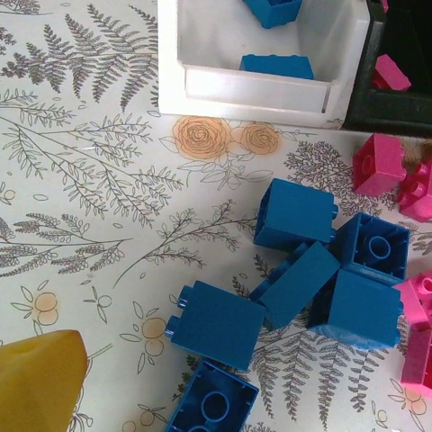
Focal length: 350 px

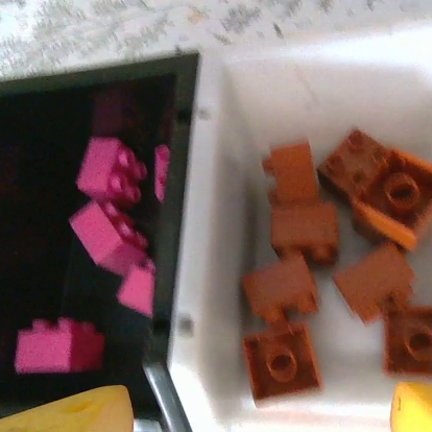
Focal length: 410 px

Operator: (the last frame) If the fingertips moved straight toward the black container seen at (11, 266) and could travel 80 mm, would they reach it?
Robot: No
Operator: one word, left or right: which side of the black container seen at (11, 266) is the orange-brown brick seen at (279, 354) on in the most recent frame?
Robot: Right
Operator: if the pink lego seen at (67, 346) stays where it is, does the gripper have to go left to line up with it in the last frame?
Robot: Yes
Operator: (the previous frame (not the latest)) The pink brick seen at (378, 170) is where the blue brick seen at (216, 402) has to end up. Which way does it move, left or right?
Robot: Right
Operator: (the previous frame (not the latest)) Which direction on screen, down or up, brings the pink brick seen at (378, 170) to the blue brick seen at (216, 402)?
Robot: Down
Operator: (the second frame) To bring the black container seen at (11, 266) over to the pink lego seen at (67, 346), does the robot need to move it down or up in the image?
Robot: Down
